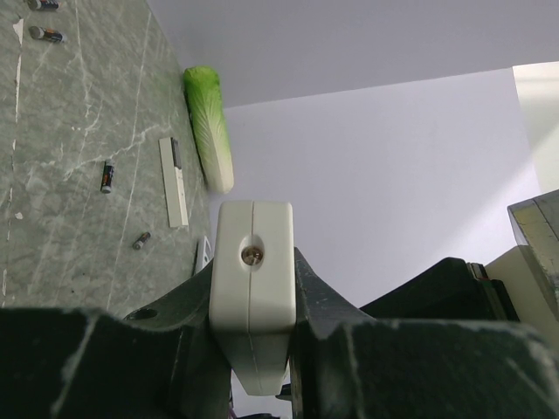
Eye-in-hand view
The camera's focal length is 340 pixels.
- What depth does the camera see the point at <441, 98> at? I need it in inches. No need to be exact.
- Roughly 37 in.
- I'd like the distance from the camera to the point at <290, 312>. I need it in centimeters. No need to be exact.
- The depth is 8 cm.
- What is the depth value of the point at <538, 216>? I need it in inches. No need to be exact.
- 5 in, roughly.
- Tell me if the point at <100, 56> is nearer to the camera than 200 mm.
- no
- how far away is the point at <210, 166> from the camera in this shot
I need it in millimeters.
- I'd estimate 828 mm.
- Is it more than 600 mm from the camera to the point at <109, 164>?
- no
